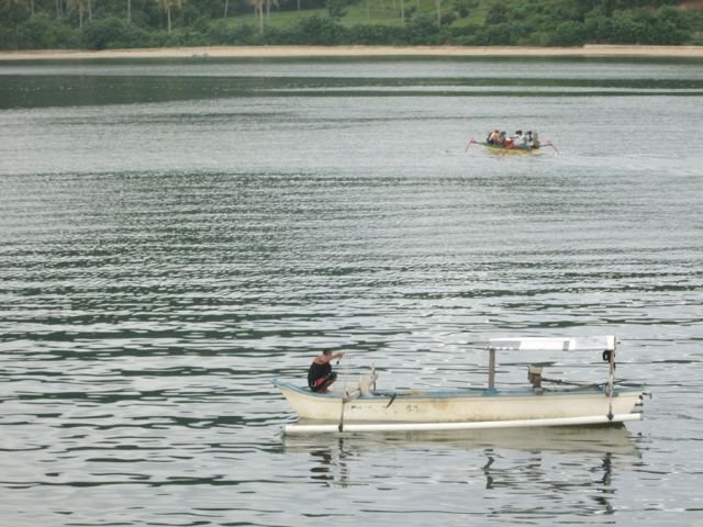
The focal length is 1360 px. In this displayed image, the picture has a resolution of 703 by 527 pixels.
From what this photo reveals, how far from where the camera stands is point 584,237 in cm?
7631

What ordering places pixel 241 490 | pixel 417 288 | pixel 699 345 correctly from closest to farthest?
pixel 241 490
pixel 699 345
pixel 417 288

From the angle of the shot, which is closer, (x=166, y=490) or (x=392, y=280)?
(x=166, y=490)

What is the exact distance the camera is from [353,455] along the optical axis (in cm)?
4162

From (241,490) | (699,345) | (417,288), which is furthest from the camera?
(417,288)

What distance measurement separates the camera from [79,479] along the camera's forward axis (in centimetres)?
3962

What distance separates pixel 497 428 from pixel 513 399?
54.1 inches

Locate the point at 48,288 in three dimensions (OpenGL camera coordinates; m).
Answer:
(-14.32, -1.17, -64.56)

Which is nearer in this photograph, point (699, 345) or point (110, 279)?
point (699, 345)

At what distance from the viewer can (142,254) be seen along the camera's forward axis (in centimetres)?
7306

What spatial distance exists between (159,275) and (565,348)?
2938cm

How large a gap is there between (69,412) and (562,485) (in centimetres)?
1682

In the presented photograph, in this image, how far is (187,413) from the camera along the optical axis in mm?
45500

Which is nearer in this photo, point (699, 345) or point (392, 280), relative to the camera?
point (699, 345)

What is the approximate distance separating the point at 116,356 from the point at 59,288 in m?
13.2

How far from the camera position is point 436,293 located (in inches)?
2478

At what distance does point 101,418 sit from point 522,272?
2773 cm

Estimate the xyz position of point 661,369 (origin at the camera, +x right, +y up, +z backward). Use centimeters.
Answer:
(1141, -390, -5016)

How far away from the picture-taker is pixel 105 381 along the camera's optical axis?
161 feet

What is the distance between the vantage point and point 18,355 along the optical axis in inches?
2076

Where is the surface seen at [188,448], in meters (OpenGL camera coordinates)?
(-5.04, -5.72, -42.12)

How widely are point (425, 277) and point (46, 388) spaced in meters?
23.6

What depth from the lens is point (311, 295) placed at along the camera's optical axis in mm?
62531
